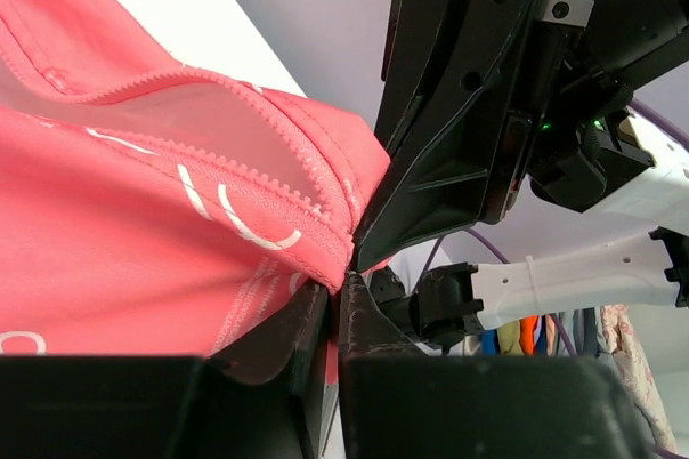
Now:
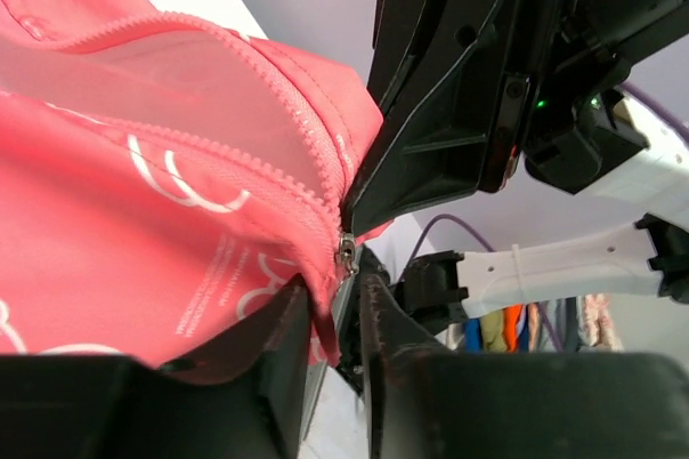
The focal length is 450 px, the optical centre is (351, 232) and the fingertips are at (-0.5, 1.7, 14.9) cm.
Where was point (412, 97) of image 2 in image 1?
[419, 138]
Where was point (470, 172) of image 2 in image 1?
[472, 205]
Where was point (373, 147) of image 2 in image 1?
[380, 188]
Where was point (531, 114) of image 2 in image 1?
[533, 145]
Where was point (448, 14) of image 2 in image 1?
[455, 59]
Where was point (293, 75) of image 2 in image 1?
[303, 124]
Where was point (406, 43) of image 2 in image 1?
[414, 85]
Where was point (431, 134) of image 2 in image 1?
[436, 170]
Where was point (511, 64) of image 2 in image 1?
[514, 102]
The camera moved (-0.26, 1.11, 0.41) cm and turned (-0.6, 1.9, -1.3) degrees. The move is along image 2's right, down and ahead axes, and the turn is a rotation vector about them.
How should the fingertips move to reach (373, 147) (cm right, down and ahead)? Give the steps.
Match in image 1: (380, 188)
Lens distortion: small
Without the rotation = (380, 188) rotated by (0.6, -1.9, 1.3) degrees = (366, 184)
Parallax in y = 184 − 147 = 37 px
Pixels from centre = 184 − 232 = -48 px
Depth = (focal length × move down − pixels from centre × move ahead) ÷ parallax = (450 × 1.11 − (-48) × 0.41) ÷ 37 = (499.5 − (-19.68)) ÷ 37 = 519.18 ÷ 37 = 14.0 cm
Right of the camera = (x − centre x) × depth ÷ focal length = (373 − 351) × 14.0 ÷ 450 = 0.7 cm
Down from the camera = (y − centre y) × depth ÷ focal length = (147 − 232) × 14.0 ÷ 450 = -2.6 cm
Offset = (right, down, depth) − fingertips = (0.7, -2.6, 14.0) − (-0.5, 1.7, 14.9) = (1.2, -4.3, -0.9) cm
Between the fingers? no
